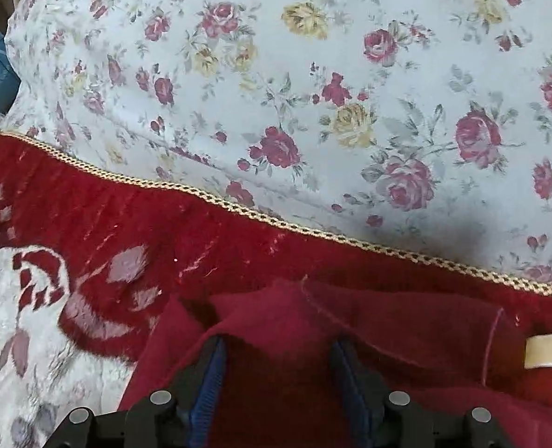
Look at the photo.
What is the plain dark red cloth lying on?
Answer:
It is lying on a floral-patterned fabric with a red border.
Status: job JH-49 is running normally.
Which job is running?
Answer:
Job JH-49 is running.
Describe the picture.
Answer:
A dark red piece of clothing or cloth lies on floral-patterned fabric with a red, gold-edged band, with dark gripper fingers at the bottom of the view.
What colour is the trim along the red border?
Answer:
The trim is gold.
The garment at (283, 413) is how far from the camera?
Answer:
9.2 centimeters.
